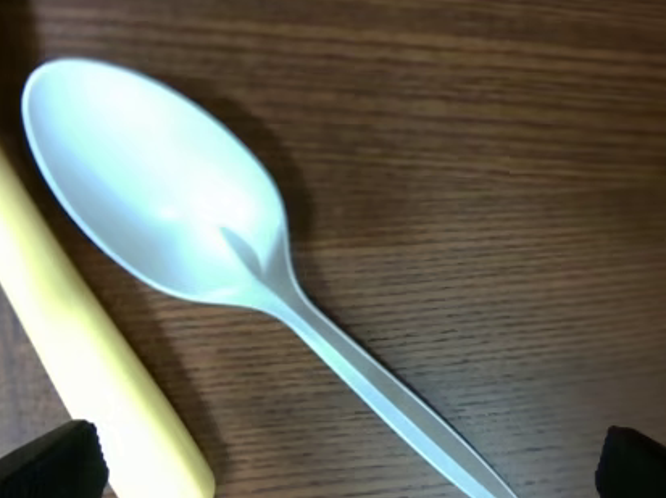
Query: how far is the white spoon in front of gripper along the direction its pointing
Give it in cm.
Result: 3.8 centimetres.
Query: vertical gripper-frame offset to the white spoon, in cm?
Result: Up by 3.8 centimetres.
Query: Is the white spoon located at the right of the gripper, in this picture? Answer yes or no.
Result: No.
